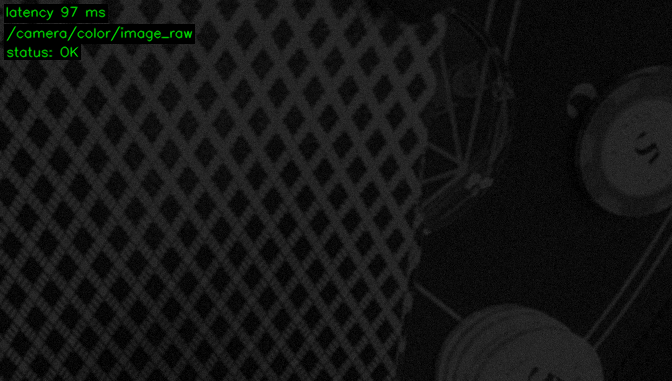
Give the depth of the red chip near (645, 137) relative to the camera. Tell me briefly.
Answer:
Close to 25.8 cm.
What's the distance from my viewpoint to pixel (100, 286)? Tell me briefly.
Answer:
9.3 cm, roughly.
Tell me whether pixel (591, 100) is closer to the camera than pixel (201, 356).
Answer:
no
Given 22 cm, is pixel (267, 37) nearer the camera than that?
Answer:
yes
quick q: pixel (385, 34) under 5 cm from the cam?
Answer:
no
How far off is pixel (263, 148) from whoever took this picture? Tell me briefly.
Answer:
9.5 cm or so.
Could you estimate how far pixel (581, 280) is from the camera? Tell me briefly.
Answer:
Roughly 26.9 cm from the viewpoint.
